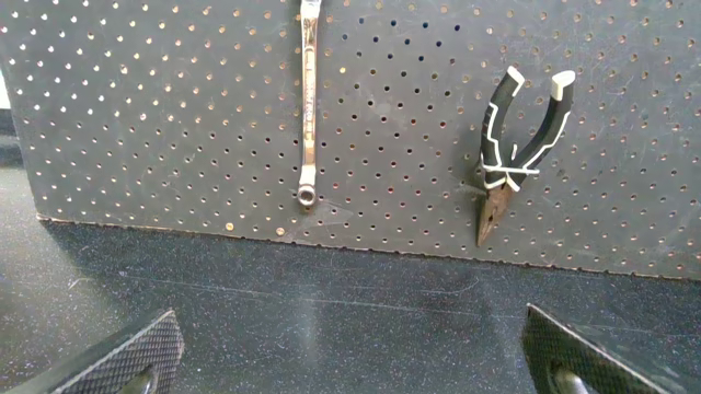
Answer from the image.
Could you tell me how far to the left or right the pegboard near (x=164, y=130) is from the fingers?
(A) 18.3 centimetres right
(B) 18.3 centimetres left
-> B
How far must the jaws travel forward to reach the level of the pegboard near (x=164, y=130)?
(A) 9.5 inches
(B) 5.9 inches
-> A
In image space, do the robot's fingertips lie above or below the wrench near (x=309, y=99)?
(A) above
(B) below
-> B
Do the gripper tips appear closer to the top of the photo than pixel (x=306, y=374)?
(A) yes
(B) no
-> A
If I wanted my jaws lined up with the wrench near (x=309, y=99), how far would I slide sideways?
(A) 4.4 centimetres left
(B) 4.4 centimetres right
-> A
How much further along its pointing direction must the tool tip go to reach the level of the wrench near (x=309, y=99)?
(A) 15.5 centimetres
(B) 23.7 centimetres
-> B
